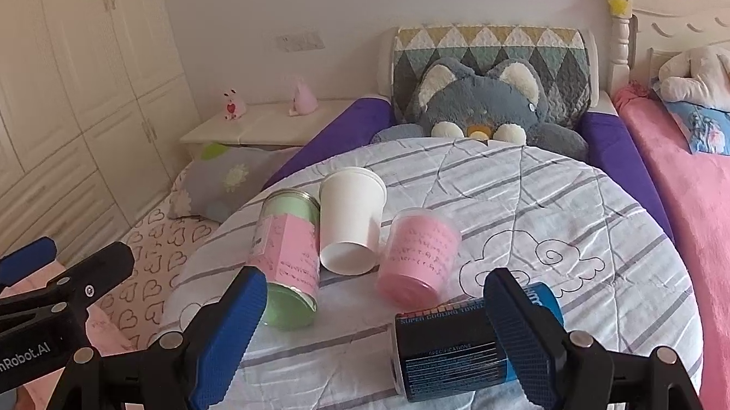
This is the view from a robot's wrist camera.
- Which is the more faraway one, the green-and-pink canister seen at (287, 259) or the striped cloth?
a: the green-and-pink canister b: the striped cloth
- b: the striped cloth
- Which is the more faraway one, the pink container or the grey plush cat?
a: the pink container b: the grey plush cat
- b: the grey plush cat
- Which is the more faraway one, the dark blue canister seen at (457, 351) or the white paper cup?
a: the dark blue canister b: the white paper cup
- b: the white paper cup
- longest dimension the white paper cup
a: 4.3 in b: 7.6 in
- a: 4.3 in
- What's the white paper cup's width?
a: 4.3 in b: 8.0 in c: 14.8 in d: 2.3 in
- d: 2.3 in
